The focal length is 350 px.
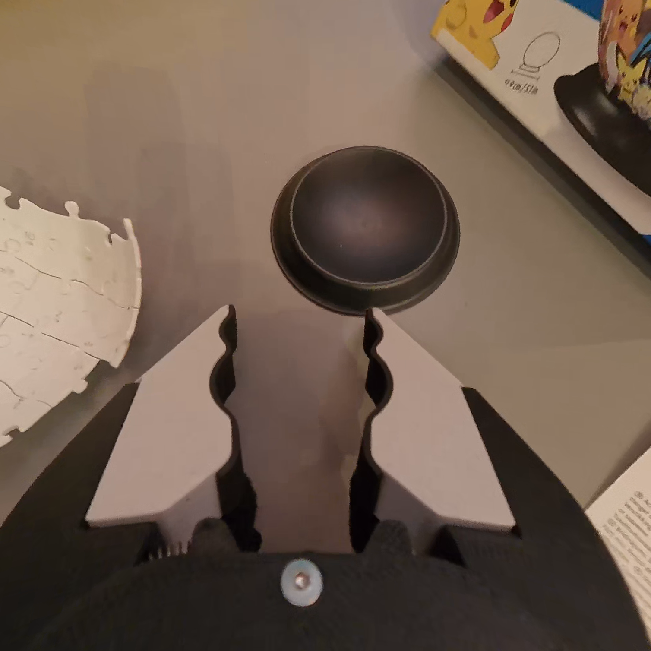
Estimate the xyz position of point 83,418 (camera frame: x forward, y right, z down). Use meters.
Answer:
(0.145, -0.108, 0.042)

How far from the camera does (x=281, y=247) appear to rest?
0.551 feet

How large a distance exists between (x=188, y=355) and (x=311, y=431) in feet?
0.23

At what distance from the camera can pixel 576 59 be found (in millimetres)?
156

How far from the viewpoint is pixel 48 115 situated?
0.627 feet

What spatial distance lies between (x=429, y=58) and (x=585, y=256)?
5.43 inches

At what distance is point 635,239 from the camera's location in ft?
0.59

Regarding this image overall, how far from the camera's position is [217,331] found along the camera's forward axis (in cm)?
11.1

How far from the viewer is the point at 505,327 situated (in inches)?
6.47

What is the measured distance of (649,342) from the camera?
164 millimetres

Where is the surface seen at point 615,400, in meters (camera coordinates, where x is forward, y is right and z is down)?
(0.156, 0.122, 0.033)

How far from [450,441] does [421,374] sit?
0.94 inches

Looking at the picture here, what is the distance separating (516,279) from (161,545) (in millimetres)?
174

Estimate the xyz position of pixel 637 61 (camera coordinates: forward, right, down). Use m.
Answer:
(0.143, 0.114, -0.097)

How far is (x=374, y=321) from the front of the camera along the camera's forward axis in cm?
12.5

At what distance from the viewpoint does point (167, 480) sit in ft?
0.21

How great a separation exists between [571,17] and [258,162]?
0.462ft
